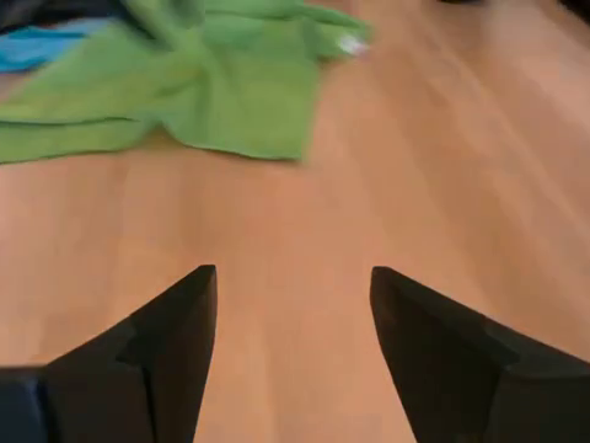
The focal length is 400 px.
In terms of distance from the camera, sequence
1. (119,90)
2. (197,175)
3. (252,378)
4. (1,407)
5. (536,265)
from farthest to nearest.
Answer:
1. (119,90)
2. (197,175)
3. (536,265)
4. (252,378)
5. (1,407)

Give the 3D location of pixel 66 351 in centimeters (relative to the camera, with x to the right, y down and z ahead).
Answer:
(-14.0, 8.0, 23.5)

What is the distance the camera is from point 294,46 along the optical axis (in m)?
0.41

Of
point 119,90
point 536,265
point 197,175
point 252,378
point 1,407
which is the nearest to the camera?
point 1,407

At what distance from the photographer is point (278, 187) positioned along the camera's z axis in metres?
0.31

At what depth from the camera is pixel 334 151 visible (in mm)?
336

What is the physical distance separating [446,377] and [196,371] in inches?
1.98

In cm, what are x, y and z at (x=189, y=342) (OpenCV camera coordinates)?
(-2.0, 2.4, 7.6)

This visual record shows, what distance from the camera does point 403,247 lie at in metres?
0.28

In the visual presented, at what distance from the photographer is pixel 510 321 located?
24.4 cm

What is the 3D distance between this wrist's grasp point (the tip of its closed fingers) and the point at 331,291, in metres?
0.15

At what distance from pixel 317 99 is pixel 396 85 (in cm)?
7.7

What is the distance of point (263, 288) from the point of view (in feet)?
0.85

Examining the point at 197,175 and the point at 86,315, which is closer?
the point at 86,315

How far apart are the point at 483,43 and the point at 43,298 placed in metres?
0.47

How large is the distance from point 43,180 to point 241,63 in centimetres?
21.8

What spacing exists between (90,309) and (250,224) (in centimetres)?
12.2

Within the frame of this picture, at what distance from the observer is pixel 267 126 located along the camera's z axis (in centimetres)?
35.1

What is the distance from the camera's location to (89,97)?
38.0 cm

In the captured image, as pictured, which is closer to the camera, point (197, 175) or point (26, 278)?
point (26, 278)

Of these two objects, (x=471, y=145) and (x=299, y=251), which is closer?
(x=299, y=251)

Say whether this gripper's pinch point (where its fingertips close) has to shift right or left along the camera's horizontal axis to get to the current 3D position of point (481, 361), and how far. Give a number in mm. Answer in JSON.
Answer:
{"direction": "right", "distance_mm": 29}

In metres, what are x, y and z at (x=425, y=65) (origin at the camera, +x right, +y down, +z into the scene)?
(0.130, -0.155, 0.408)

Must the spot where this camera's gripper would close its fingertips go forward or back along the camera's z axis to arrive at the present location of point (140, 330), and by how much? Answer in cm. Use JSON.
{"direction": "back", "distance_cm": 4.3}

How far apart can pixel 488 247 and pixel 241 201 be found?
0.18 metres

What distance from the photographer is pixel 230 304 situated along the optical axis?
0.25 metres

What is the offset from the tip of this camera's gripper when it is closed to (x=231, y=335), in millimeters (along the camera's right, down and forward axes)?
(-41, 50, 131)
